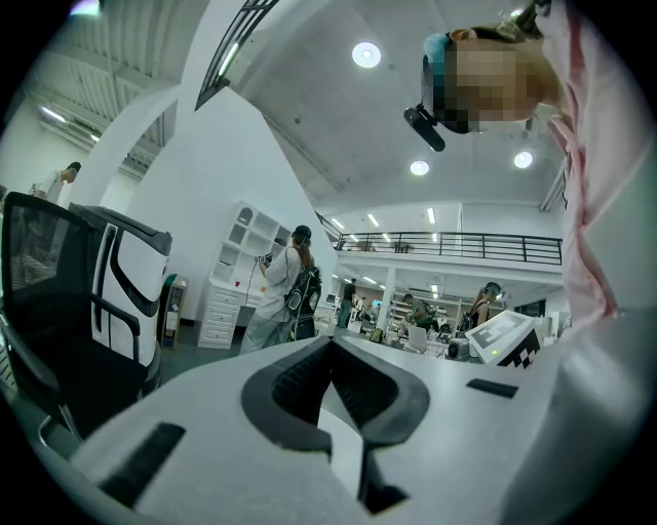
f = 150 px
deeper object, the surface at 306,146 vs the surface at 211,358 - the surface at 306,146
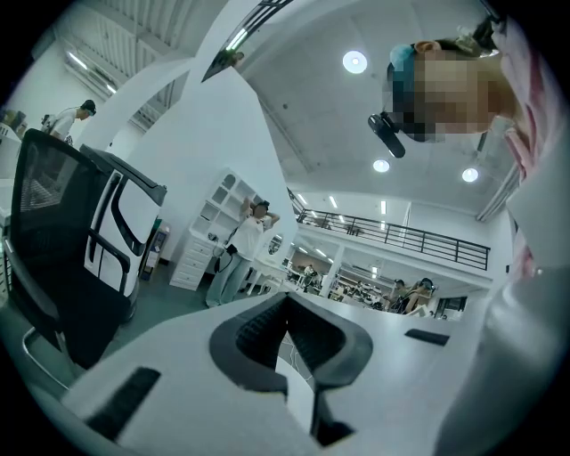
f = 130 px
deeper object, the surface at 257,113 vs the surface at 283,227 - the surface at 283,227
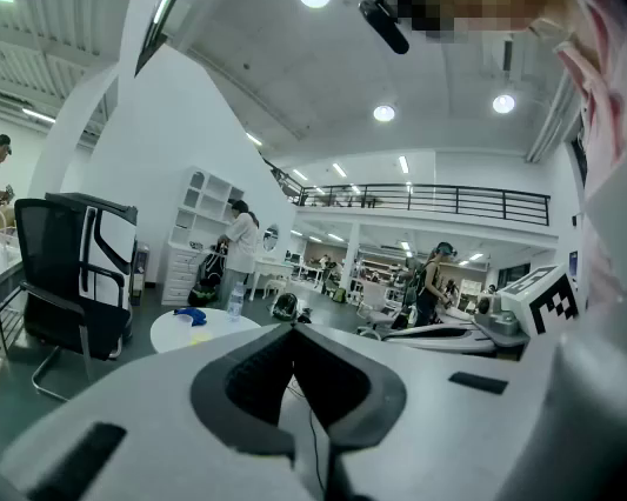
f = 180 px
deeper object, the surface at 340,207 vs the surface at 192,159 - the surface at 340,207
